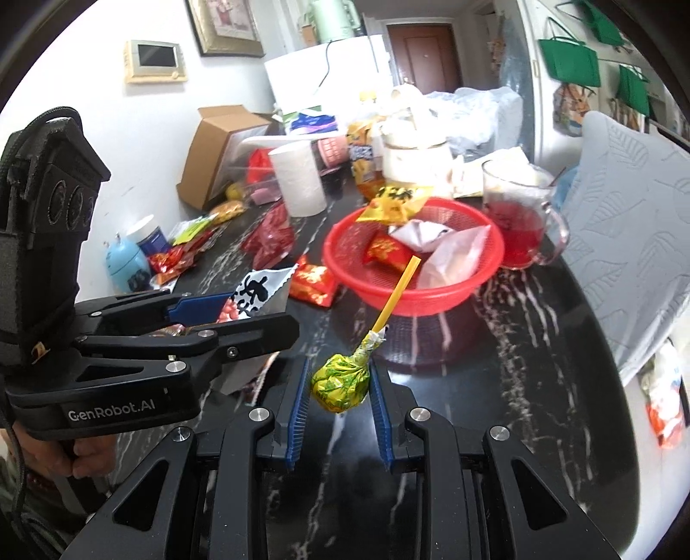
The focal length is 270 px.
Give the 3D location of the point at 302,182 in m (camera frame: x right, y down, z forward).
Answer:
(-0.062, -0.191, 0.423)

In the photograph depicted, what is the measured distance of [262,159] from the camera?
57.4cm

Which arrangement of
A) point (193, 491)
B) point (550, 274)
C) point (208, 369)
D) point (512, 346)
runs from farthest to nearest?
point (550, 274) > point (512, 346) > point (208, 369) > point (193, 491)

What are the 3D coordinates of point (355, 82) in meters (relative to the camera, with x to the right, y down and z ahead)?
(0.065, -0.853, 0.819)

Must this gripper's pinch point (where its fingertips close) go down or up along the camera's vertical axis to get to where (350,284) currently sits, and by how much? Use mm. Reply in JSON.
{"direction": "up", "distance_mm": 45}

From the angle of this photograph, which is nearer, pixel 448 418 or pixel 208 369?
pixel 208 369

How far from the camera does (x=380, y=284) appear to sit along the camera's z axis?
0.950ft

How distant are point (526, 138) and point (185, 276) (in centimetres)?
224.5

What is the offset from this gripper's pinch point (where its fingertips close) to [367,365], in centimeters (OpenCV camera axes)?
(1.1, -0.6, -1.8)

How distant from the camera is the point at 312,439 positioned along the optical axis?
183 mm

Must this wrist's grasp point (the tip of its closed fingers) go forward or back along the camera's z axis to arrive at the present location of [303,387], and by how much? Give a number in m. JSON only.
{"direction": "back", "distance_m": 0.034}

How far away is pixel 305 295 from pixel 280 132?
667mm

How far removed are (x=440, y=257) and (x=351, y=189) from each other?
34.6 centimetres

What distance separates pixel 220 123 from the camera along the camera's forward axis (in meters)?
0.472

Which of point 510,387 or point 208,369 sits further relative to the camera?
point 510,387

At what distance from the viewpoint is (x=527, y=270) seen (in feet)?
0.835

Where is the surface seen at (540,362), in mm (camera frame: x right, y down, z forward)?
(174, 59, 177)

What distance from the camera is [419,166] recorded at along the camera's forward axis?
0.925 ft

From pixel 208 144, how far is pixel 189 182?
12.1cm

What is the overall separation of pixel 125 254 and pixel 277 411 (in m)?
0.493

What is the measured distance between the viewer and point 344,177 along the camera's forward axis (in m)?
0.591

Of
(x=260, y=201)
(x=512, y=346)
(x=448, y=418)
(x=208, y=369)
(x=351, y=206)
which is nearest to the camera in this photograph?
(x=208, y=369)

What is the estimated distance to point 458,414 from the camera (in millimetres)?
171

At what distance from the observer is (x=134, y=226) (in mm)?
443

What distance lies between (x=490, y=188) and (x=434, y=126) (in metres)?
0.106

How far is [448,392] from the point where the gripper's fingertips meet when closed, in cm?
10.9

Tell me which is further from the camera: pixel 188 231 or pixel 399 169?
pixel 188 231
